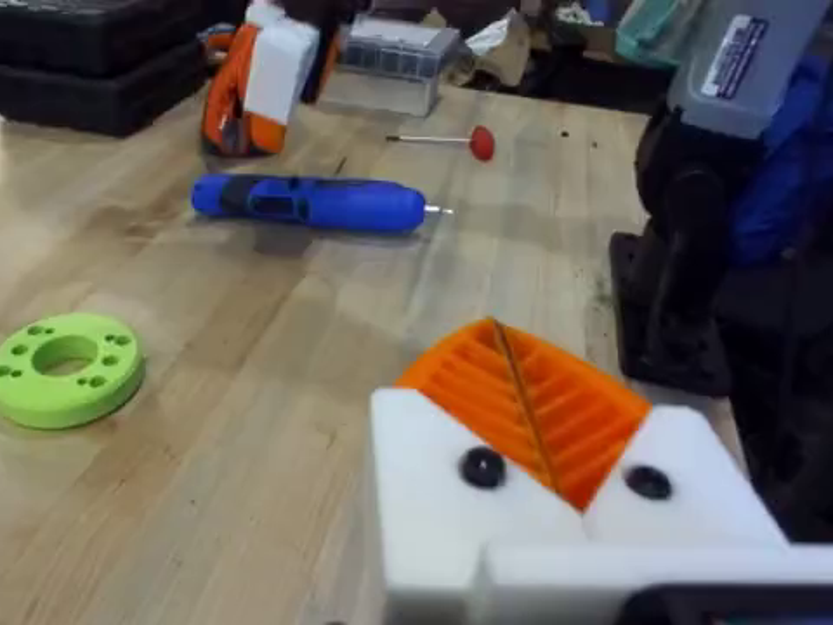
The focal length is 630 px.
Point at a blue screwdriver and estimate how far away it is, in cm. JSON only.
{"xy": [321, 202], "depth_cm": 54.0}
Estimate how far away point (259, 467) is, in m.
0.35
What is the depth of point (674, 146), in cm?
39.4
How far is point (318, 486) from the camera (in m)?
0.34
